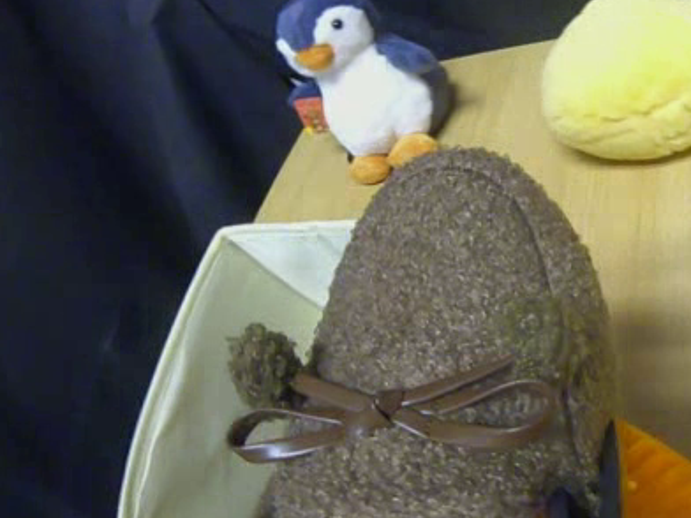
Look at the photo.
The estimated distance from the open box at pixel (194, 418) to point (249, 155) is 75.8 cm.
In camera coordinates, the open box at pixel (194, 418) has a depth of 36.1 cm.
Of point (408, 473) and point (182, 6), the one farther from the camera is point (182, 6).
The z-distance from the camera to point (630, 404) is 32.7 cm.
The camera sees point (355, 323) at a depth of 15.2 cm.
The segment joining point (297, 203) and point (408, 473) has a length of 57.8 cm.
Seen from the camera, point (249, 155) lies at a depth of 104.4 cm.
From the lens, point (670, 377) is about 31.6 cm away.
